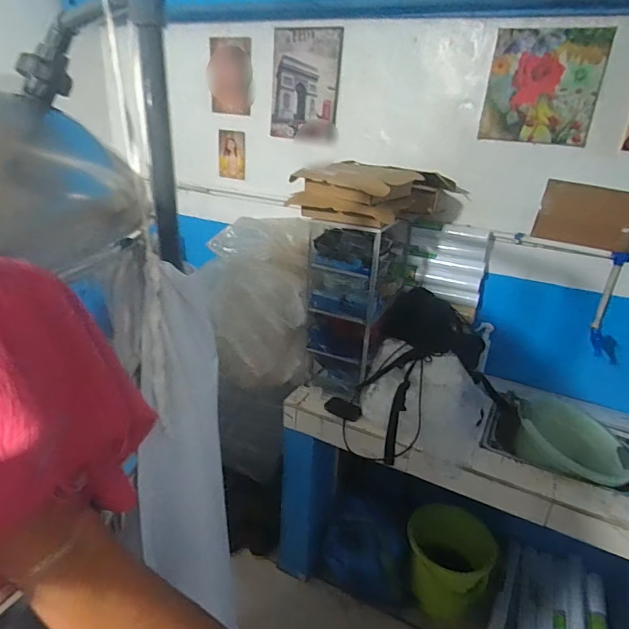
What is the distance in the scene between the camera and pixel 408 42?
162.5 cm

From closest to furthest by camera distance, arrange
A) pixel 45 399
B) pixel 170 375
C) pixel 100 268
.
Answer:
1. pixel 45 399
2. pixel 100 268
3. pixel 170 375

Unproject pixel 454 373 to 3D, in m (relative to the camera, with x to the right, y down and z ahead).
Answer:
(0.473, 0.198, 1.514)

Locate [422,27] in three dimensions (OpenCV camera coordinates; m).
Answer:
(0.380, -1.012, 1.585)

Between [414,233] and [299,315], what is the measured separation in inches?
23.05

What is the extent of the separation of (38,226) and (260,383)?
128.9cm

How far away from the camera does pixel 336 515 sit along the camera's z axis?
1.880 m

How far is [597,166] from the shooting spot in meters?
1.505

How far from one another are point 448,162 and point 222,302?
3.324 ft

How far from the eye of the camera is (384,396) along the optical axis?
1.527m

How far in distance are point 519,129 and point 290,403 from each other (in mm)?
1262

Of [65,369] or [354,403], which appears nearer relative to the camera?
[65,369]

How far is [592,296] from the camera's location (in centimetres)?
168.5

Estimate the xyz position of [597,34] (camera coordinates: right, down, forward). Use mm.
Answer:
(876, -865, 1389)

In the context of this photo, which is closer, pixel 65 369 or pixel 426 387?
pixel 65 369

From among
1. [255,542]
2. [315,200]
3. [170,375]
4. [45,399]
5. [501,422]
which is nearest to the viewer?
[45,399]

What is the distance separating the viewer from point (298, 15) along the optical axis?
5.662 ft

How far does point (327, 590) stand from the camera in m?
1.791

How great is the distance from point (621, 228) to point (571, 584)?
68.39 inches

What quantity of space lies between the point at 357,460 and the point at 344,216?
40.45 inches

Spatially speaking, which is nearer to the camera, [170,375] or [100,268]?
[100,268]

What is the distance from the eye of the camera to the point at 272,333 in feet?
5.337

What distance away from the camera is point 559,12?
1.384 m
